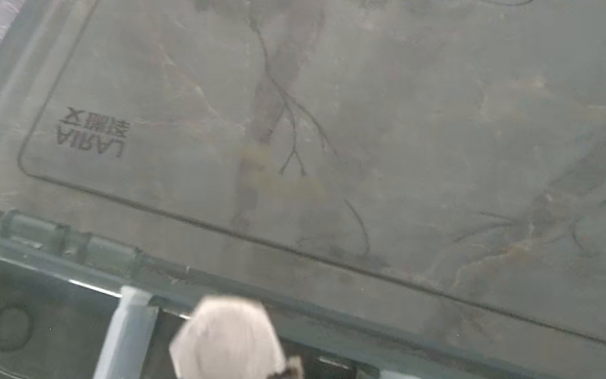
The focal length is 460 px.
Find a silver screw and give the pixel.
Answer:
(228, 358)

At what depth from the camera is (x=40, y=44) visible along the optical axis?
0.179m

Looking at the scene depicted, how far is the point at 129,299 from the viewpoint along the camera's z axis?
0.112 m

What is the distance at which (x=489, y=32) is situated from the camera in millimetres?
215

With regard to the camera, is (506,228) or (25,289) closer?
(25,289)

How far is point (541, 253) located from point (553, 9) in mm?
106

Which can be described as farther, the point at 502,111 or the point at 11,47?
the point at 502,111

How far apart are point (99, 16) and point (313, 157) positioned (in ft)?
0.361

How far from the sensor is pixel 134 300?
0.385 feet

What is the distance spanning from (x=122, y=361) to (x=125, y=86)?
0.106 metres

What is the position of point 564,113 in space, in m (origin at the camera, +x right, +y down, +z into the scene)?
(0.105, -0.031, 0.210)

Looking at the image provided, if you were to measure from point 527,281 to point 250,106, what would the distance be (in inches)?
4.66

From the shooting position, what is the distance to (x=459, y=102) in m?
0.204

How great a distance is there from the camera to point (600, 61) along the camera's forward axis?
22.0 centimetres

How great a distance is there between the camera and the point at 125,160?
17.3 centimetres

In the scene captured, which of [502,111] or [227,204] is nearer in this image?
[227,204]

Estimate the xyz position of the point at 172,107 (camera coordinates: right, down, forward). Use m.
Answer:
(-0.054, -0.032, 0.182)

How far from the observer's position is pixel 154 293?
12.3cm
